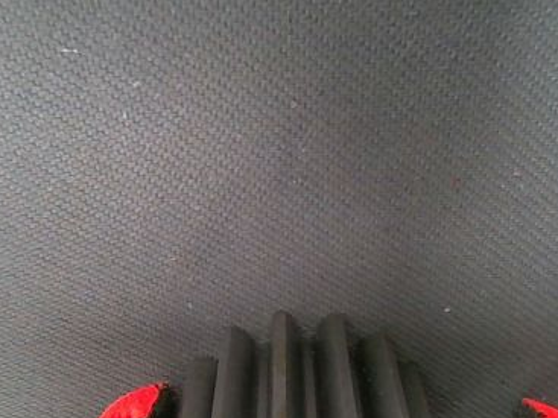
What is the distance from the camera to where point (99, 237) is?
0.084 meters

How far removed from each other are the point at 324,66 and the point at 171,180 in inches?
0.98

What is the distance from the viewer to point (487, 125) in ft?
0.252

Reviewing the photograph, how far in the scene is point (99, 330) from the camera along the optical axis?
0.299ft

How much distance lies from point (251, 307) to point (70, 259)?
27mm

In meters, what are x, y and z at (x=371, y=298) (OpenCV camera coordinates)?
(0.014, 0.014, 0.088)

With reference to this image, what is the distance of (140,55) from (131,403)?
49 mm

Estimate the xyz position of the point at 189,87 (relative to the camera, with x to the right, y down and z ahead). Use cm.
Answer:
(-1.1, -1.5, 7.5)

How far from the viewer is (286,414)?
71 mm

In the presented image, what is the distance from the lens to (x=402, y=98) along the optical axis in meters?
0.075

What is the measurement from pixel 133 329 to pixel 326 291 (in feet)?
0.100

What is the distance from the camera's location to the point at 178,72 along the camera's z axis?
2.92 inches

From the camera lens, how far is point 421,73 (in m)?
0.074

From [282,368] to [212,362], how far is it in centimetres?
1.7

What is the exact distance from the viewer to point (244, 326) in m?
0.091

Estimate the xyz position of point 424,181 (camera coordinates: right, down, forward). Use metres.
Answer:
(0.020, -0.004, 0.080)

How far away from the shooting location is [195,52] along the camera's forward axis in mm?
73

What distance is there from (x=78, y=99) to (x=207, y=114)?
1.6 cm
